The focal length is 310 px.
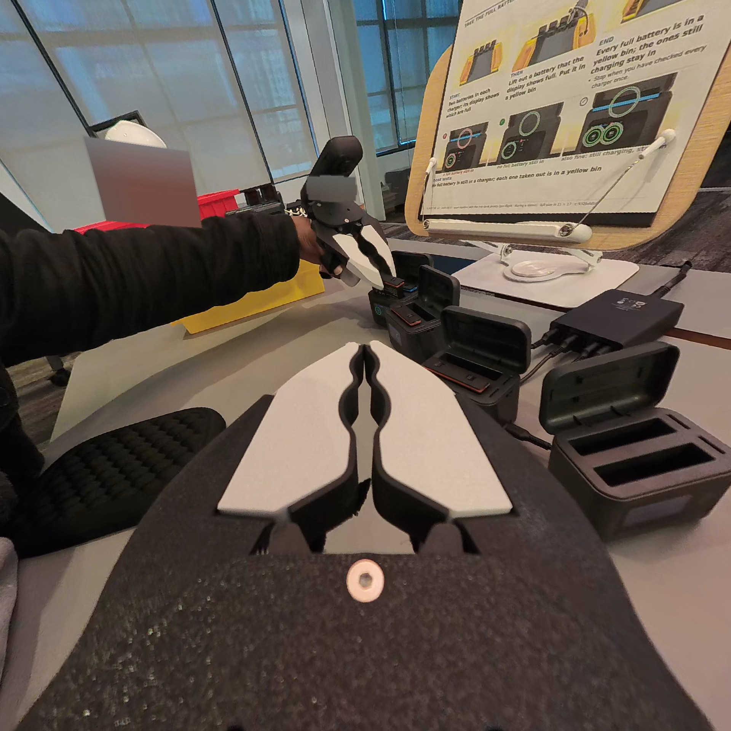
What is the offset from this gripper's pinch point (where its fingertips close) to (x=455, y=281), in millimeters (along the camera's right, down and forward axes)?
(90, -76, 164)

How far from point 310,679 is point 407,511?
1.36 inches

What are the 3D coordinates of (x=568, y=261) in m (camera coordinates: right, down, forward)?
(0.316, -0.161, 0.475)

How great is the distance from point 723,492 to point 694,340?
0.697ft

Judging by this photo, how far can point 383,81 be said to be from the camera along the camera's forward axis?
406.3cm

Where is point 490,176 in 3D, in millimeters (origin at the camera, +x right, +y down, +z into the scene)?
(153, -232, 376)

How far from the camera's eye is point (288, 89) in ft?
11.72

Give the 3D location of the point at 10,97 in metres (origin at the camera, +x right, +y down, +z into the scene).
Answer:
(-2.878, -2.173, 2.489)

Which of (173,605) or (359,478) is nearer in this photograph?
(173,605)

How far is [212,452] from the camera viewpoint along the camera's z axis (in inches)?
3.01

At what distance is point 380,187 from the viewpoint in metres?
4.21

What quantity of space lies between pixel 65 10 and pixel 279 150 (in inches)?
74.34

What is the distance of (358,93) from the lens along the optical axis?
3614mm

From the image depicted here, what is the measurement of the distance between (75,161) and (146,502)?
4.08 meters

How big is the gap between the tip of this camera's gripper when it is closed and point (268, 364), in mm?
315

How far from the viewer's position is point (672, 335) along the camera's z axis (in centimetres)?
30.7

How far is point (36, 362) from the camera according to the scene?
2554 mm

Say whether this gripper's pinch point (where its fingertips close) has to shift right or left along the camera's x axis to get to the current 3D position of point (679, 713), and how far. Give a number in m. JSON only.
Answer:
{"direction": "right", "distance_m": 0.041}

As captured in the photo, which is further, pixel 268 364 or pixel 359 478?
pixel 268 364

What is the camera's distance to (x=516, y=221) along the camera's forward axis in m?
0.35

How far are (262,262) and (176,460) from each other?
0.28 m

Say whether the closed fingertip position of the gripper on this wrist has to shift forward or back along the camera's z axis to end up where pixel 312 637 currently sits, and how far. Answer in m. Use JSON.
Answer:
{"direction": "back", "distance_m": 0.101}

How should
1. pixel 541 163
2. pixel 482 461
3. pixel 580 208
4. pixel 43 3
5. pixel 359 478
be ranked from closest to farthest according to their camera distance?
pixel 482 461
pixel 359 478
pixel 580 208
pixel 541 163
pixel 43 3

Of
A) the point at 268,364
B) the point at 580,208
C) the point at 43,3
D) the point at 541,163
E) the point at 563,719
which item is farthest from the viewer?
the point at 43,3

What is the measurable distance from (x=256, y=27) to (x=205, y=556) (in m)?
4.89

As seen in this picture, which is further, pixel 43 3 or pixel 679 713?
pixel 43 3

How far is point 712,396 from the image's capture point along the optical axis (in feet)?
0.79
